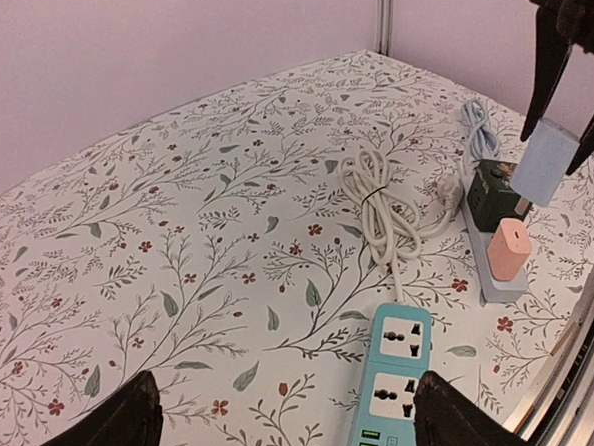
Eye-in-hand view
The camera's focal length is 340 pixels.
Q1. need distance the spot at pixel (260,111) to the spot at pixel (401,443)
Give it in millimeters.
A1. About 542 mm, straight-line.

Q2. Need depth of the spot at pixel (153,314) from the camera. Give it in millimeters.
A2. Looks like 308 mm.

Q3. Find the real distance, not the image one, between the spot at pixel (143,165) and the spot at pixel (244,321). Give it in millimeters.
A3. Roughly 321 mm.

Q4. What is the Euclidean distance between the spot at pixel (213,280) and the spot at pixel (181,134)? Give it in millimeters.
A4. Roughly 317 mm in a straight line.

Q5. The spot at pixel (244,321) nearer to the lens than the spot at pixel (260,111)?
A5. yes

